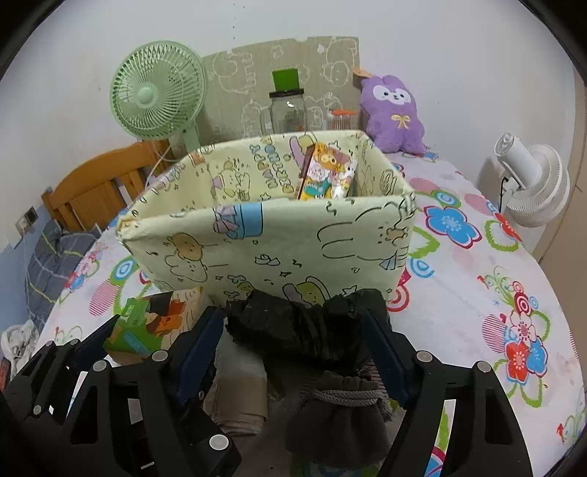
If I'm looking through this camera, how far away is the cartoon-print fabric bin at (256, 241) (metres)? Approx. 0.122 m.
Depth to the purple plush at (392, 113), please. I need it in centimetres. Approx. 36.9 cm.
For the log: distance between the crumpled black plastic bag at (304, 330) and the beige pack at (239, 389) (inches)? Approx. 2.0 in.
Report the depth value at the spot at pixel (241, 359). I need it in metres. Approx. 0.121 m.
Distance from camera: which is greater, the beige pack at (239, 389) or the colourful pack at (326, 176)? The colourful pack.
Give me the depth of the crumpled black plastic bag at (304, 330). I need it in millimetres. Approx. 125 mm.
